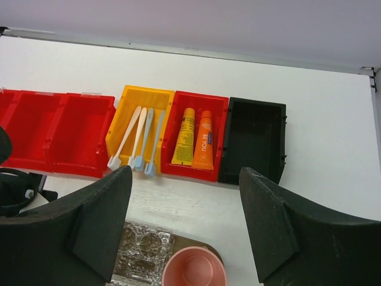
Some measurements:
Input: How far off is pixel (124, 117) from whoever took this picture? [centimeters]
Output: 54.2cm or so.
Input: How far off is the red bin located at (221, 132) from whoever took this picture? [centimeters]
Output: 48.1cm or so.
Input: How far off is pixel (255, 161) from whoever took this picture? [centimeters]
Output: 52.8cm or so.
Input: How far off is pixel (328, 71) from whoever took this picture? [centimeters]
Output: 61.8cm or so.
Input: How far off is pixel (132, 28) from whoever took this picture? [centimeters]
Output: 68.1cm or so.
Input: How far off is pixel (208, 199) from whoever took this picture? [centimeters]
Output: 50.6cm or so.
